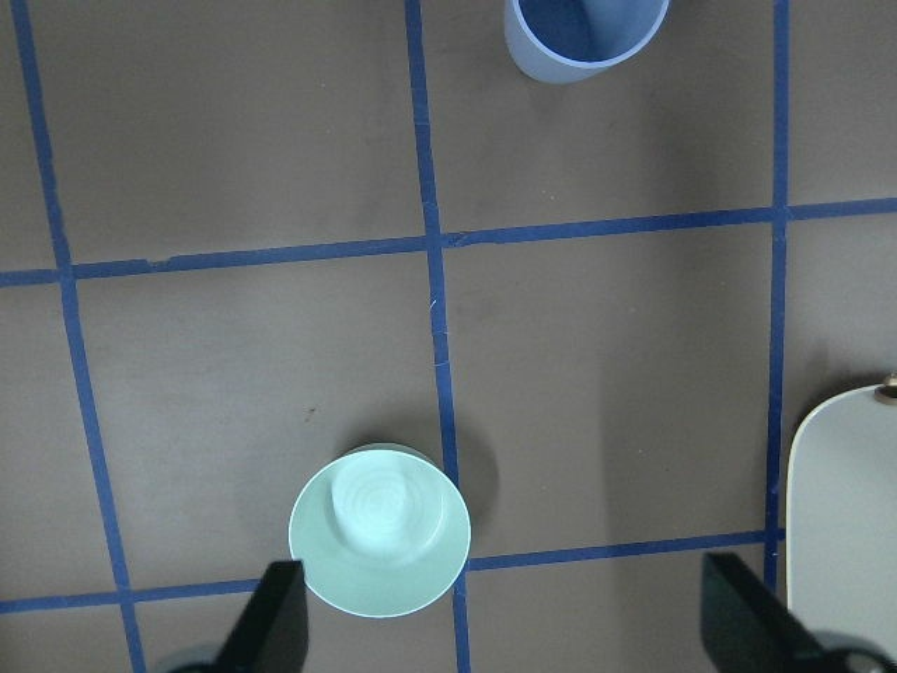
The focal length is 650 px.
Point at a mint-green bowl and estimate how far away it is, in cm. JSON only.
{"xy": [379, 522], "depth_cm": 47.0}
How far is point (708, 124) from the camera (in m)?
0.428
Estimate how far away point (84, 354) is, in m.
0.440
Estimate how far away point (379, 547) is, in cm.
47.4
